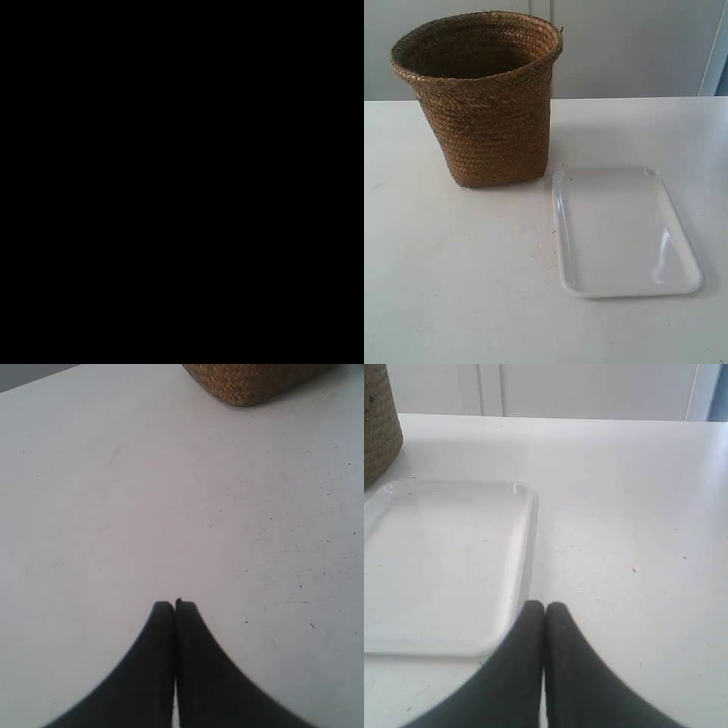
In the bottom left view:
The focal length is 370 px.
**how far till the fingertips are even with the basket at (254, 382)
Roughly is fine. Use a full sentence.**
In the gripper's forward direction, the gap from the tips to the basket at (254, 382) measures 32 centimetres.

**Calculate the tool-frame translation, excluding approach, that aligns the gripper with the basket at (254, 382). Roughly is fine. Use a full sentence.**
The gripper is lined up with the basket at (254, 382) once it moves 9 centimetres right and 8 centimetres up.

